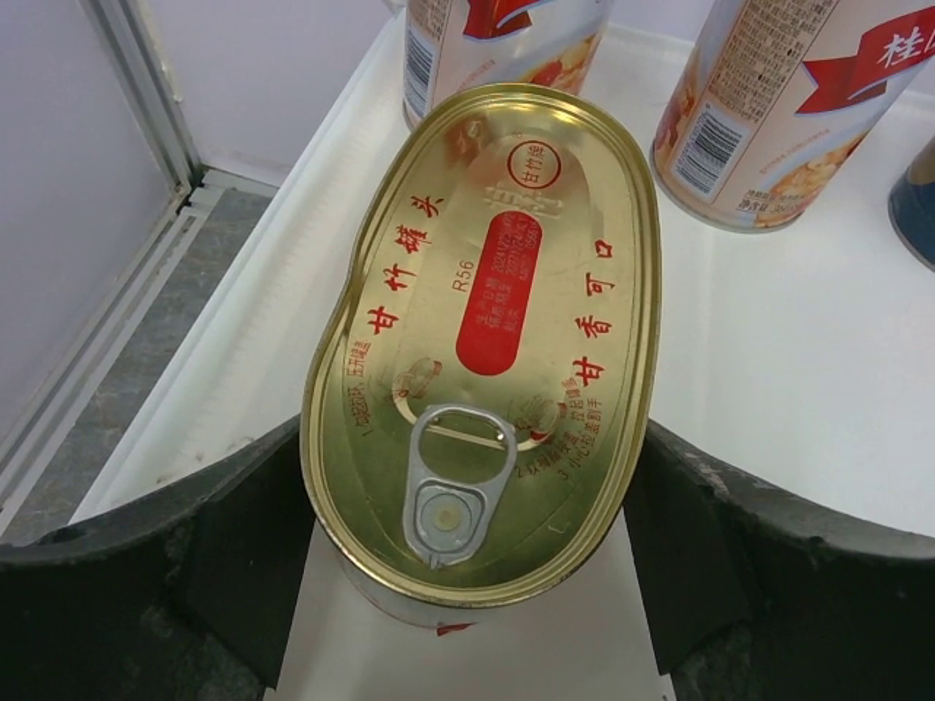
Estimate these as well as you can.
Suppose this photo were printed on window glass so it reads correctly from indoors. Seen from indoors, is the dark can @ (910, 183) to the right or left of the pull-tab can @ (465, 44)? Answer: right
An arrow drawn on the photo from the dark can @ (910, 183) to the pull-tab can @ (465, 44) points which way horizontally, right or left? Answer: left
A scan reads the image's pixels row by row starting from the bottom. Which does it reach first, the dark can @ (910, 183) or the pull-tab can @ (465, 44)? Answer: the dark can
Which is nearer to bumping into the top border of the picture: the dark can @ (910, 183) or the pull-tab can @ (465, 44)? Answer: the pull-tab can
